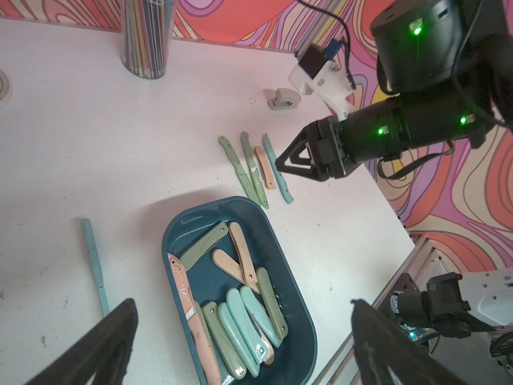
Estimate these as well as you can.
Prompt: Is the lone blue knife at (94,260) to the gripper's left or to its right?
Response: left

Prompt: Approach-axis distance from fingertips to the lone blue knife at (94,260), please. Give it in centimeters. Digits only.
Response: 13.4

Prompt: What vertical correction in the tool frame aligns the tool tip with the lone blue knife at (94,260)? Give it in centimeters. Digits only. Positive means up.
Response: -10.1

